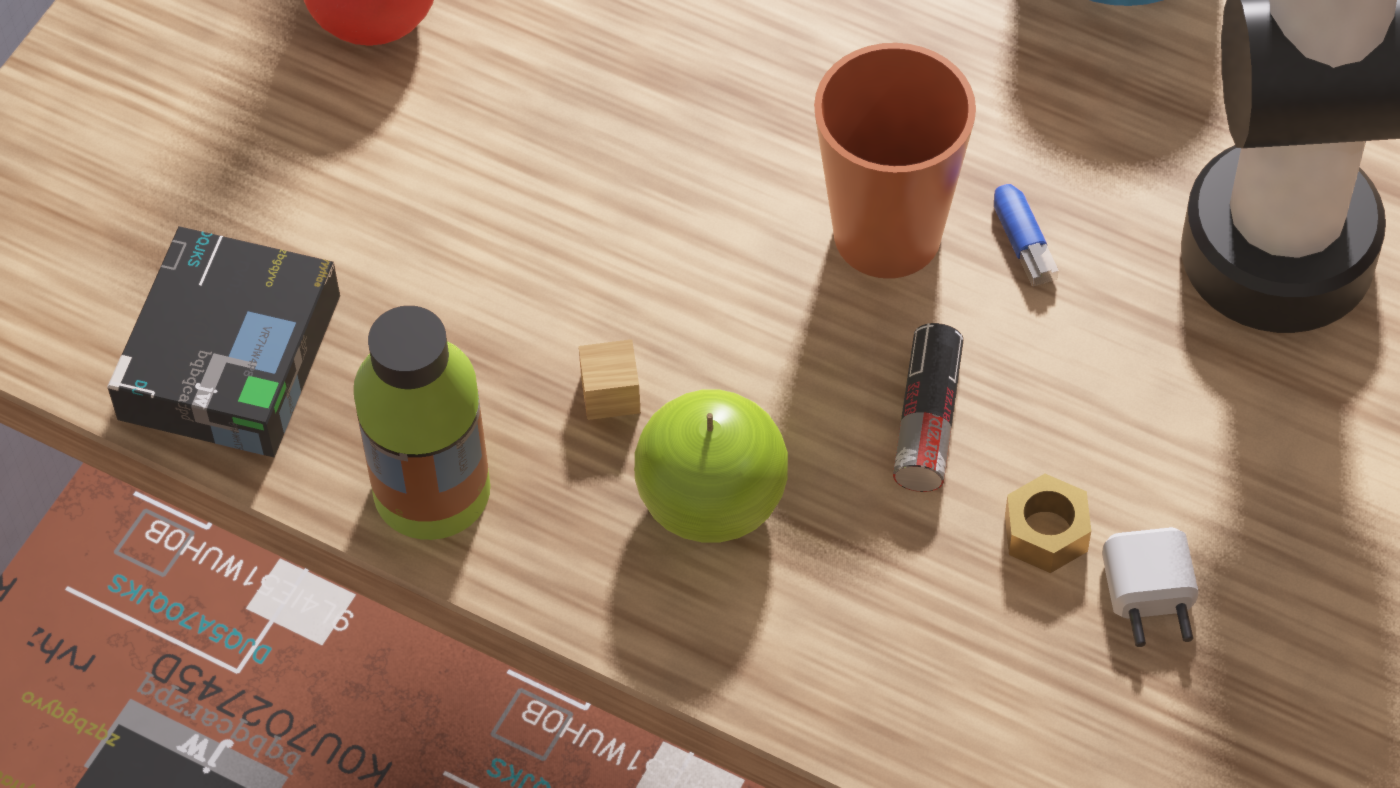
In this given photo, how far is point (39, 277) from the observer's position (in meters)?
1.42

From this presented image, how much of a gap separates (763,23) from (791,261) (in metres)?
0.13

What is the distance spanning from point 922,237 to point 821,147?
64 millimetres

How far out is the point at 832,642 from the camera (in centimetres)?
132.1

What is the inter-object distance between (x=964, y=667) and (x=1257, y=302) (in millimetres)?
203

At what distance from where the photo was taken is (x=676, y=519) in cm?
131.4

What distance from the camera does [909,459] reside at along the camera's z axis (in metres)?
1.34

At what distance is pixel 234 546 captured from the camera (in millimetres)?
2339

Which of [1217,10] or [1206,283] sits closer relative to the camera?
[1206,283]

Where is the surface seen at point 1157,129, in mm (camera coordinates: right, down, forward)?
(201, -116, 1453)

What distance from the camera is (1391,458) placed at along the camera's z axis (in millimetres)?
1363

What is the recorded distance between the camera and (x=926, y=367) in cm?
136.5

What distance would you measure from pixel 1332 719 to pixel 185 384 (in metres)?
0.48

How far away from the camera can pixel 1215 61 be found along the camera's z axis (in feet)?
4.83

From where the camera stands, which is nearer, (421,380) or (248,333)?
(421,380)

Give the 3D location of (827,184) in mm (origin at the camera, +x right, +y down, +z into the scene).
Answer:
(53, -87, 1379)

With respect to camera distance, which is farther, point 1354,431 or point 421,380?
point 1354,431
